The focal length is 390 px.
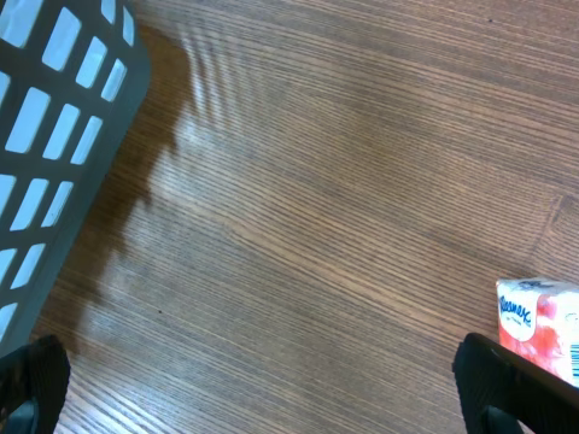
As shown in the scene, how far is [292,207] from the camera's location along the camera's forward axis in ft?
0.775

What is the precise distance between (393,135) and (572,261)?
0.384ft

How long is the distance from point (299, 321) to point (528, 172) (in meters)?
0.153

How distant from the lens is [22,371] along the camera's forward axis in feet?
0.246

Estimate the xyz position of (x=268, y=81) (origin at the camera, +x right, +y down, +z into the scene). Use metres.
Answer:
(-0.013, -0.083, 0.240)

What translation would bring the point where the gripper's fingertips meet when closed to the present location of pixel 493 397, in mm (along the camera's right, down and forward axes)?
(49, 3, -12)

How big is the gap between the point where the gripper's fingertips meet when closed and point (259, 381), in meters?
0.155

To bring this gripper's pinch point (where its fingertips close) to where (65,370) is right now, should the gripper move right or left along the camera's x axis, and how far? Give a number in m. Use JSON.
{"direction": "left", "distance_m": 0.048}

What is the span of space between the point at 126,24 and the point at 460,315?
0.773ft

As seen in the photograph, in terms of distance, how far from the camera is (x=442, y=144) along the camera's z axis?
0.751 ft

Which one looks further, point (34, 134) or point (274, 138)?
point (274, 138)

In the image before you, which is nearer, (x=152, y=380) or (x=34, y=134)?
(x=34, y=134)

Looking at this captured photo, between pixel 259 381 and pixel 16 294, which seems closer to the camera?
pixel 16 294

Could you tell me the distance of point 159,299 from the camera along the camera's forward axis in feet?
0.795

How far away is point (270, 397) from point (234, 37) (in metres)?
0.222

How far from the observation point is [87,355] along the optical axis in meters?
0.246

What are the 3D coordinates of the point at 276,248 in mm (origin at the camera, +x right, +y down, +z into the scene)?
(-8, 19, 236)

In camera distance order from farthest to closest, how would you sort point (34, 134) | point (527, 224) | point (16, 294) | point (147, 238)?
point (147, 238)
point (527, 224)
point (16, 294)
point (34, 134)

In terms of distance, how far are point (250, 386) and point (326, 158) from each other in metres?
0.145

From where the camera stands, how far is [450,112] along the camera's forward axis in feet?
0.751

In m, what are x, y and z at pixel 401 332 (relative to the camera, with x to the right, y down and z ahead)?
(0.063, 0.066, 0.228)

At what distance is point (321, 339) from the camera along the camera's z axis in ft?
0.761

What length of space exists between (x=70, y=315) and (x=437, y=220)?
0.238 m

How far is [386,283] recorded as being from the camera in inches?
9.03

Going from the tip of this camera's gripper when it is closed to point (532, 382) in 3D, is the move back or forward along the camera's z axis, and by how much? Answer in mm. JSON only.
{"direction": "back", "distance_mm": 23}

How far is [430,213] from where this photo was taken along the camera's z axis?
0.228 metres

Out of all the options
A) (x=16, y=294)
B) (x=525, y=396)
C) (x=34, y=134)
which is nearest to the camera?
(x=525, y=396)
